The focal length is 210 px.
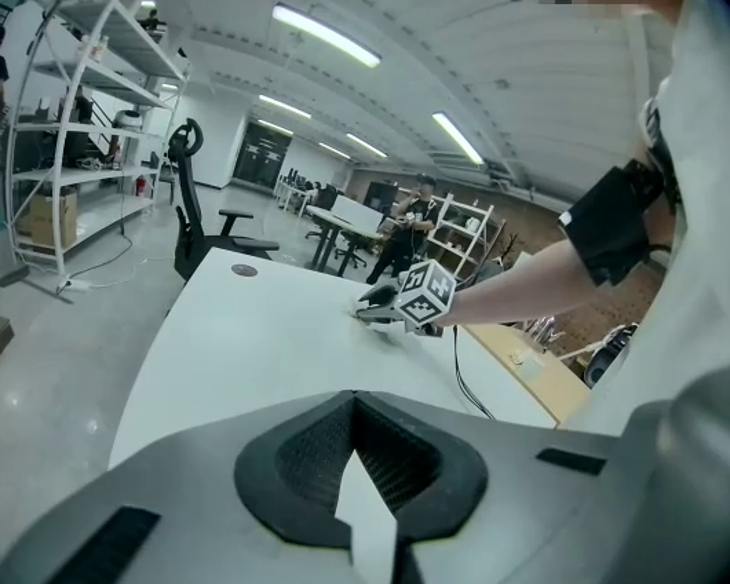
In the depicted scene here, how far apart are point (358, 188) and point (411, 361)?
643.4 centimetres

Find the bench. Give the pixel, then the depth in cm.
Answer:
(262, 335), 27.9 cm

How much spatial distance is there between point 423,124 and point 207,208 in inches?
172.22

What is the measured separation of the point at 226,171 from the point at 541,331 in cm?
742.7

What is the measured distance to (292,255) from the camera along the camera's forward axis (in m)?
2.89

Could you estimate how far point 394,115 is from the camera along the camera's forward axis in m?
3.29

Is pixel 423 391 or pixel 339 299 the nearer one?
pixel 423 391

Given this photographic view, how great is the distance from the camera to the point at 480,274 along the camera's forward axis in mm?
3360

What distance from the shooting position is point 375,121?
152.57 inches

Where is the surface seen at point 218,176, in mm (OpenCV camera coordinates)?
(-4225, -3396, 4789)

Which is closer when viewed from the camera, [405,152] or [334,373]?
[334,373]

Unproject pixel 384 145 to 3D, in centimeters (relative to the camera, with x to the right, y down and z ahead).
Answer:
(59.1, -396.7, 497.2)

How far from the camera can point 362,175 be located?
5856 mm

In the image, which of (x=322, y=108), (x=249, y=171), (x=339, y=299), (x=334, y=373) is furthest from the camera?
(x=249, y=171)

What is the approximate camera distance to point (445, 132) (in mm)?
3151

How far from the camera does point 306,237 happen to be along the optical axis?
4.05 m

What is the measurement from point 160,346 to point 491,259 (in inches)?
168.72

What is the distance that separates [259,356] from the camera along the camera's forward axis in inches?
9.65
